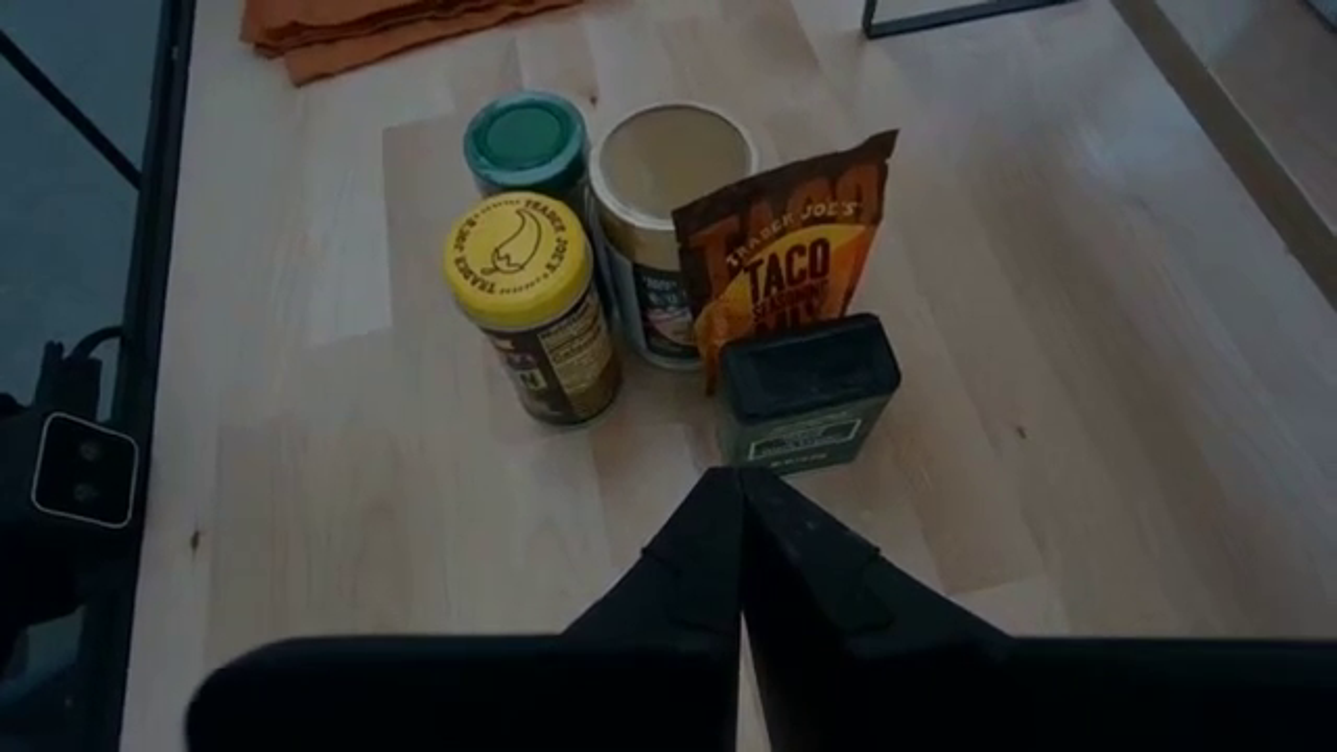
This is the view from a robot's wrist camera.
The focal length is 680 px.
**If the taco packet @ [778, 232] were nudged slightly to the left from the camera's view, would the taco packet @ [778, 232] and the yellow-lidded jar @ [517, 247] end up further apart or closer together?**
closer together

**To shift the view from the taco packet @ [778, 232] toward the yellow-lidded jar @ [517, 247], should the camera pan right or left?**
left

